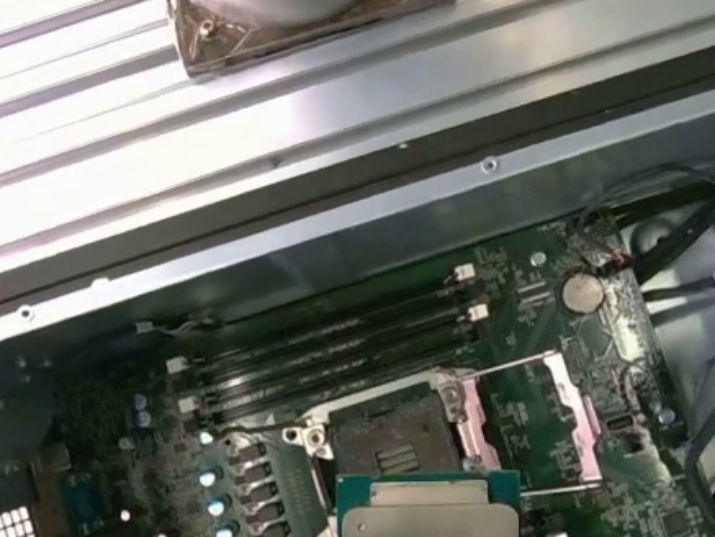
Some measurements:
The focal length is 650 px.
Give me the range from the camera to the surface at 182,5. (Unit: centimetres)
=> ~38.0 centimetres.
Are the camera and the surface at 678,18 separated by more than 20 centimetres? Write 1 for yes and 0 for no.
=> 1
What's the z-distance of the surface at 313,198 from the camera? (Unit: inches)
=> ~7.3 inches.
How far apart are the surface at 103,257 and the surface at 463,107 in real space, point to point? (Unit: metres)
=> ~0.237 metres.
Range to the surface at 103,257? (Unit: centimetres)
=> ~18.8 centimetres.
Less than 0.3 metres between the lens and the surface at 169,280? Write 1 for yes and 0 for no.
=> 1
